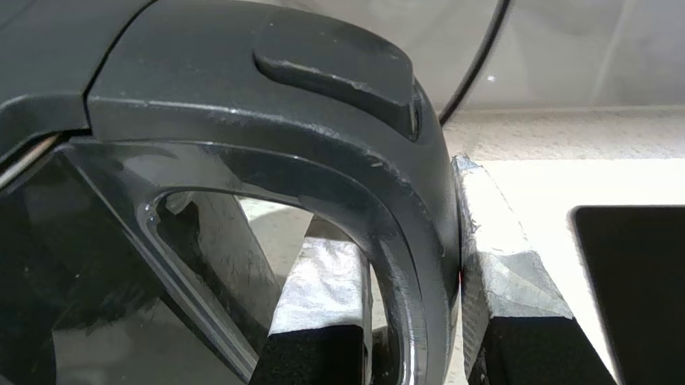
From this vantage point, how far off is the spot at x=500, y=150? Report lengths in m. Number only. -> 0.391
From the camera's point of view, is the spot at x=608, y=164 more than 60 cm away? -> no
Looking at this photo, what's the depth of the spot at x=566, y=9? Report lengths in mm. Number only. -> 308
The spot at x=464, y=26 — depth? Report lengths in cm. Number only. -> 32.9
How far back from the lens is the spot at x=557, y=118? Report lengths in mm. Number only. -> 374
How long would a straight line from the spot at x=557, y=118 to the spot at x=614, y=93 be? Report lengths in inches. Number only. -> 1.8
